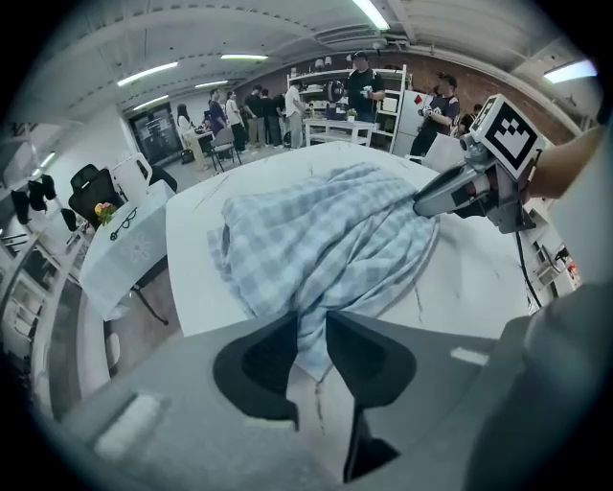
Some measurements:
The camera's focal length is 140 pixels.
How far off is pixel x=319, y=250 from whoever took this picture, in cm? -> 11.9 cm
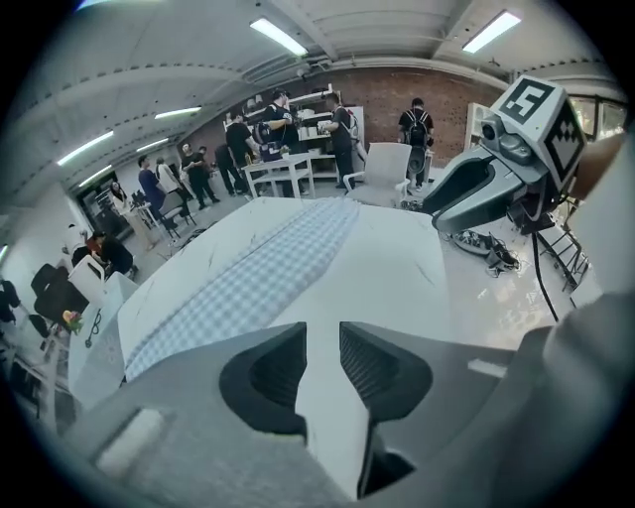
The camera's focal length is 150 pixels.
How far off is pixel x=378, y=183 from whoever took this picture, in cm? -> 145.0 cm
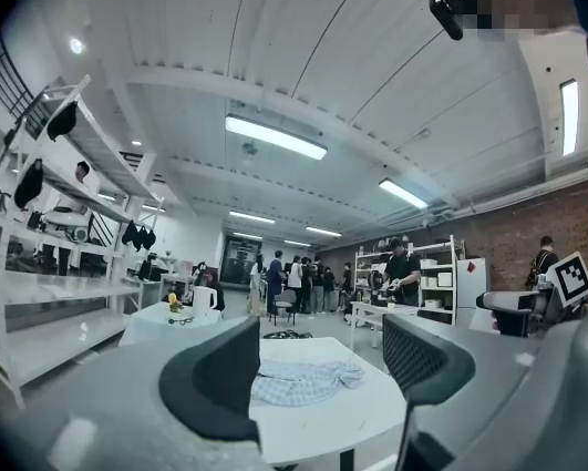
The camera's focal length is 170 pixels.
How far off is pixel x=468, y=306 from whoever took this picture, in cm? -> 174.6 cm
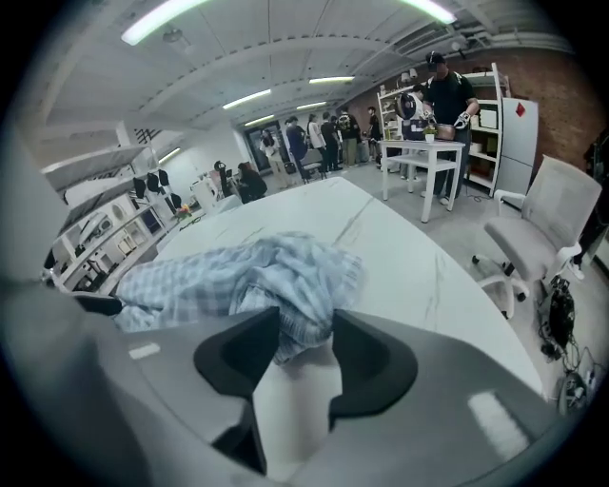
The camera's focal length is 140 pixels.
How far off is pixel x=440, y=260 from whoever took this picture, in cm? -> 11.9 cm
